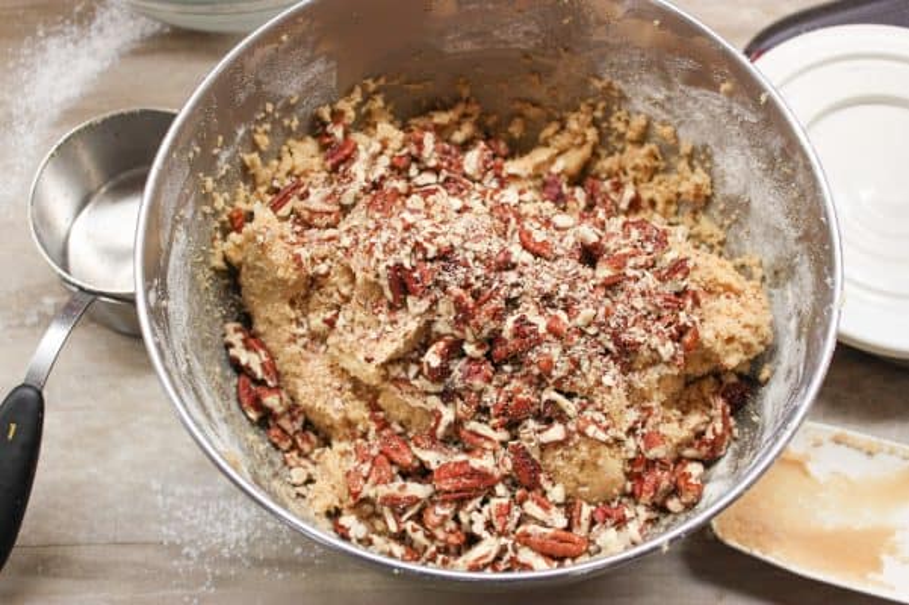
Query: At what distance from the camera does the brown sugar dough at (493, 325) appear? (Unit: meters) Roughly is fine. Digits only.
Result: 0.44
Query: At what distance from the camera does the pecan piece at (551, 542) appear? (Unit: meters) Roughly is fine. Digits only.
Result: 0.43
Query: At what distance from the camera does point (452, 335) appear? (Unit: meters) Roughly is fine. Digits only.
Result: 0.44
Query: At what distance from the camera does point (324, 59) appear? (Unit: meters) Roughly is fine. Digits only.
Result: 0.48
Query: At what distance from the camera does point (77, 451) appear? (Unit: meters) Roughly is fine. Digits only.
Result: 0.51
Query: At what distance from the camera does point (248, 123) appear? (Unit: meters) Roughly is fine. Digits only.
Result: 0.47
